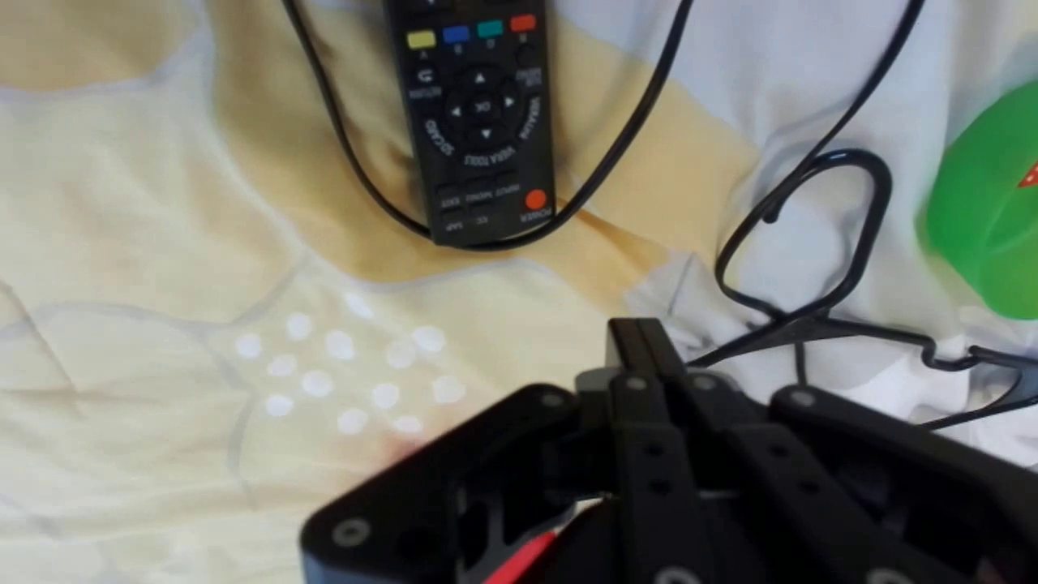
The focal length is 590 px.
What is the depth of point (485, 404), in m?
0.297
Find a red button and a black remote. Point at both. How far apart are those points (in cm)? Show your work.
Red button: at (524, 25), depth ≈ 18.3 cm
Black remote: at (470, 43), depth ≈ 18.2 cm
Difference across the image ≈ 1.7 cm
Depth difference = 18.3 - 18.2 = 0.1 cm
Straight-line distance = √(difference across the image² + depth difference²) = √(1.7² + 0.1²) = 1.7 cm
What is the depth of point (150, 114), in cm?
18.6
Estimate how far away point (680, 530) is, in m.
0.077
